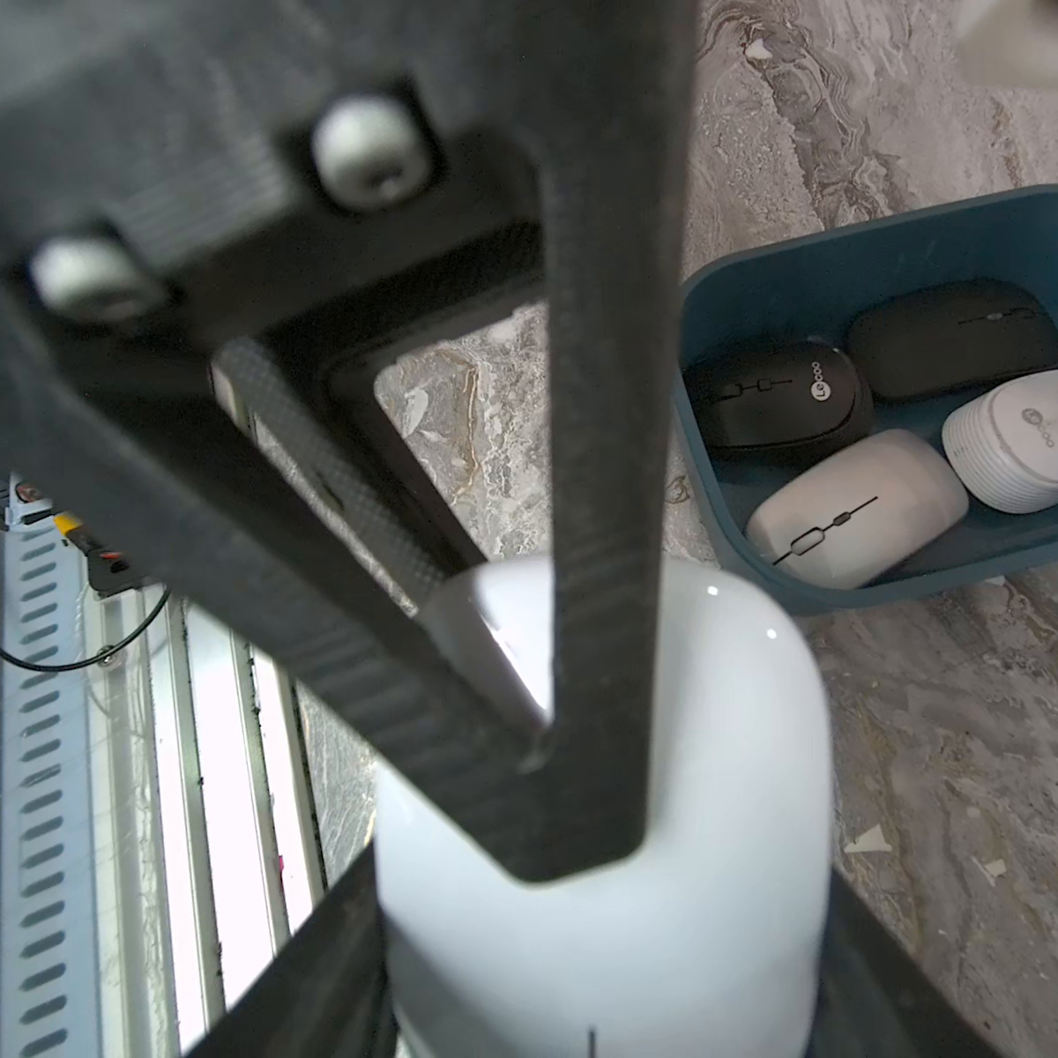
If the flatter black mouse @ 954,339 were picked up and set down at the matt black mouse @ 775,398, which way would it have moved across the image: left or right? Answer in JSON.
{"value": "left"}
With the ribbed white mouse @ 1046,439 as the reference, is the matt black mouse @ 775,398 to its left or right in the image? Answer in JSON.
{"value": "left"}
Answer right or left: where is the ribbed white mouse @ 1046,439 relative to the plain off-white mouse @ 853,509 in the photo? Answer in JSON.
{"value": "right"}
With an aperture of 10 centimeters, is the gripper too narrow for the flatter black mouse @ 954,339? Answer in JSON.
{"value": false}
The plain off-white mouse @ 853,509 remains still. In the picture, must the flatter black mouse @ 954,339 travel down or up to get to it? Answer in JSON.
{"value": "down"}
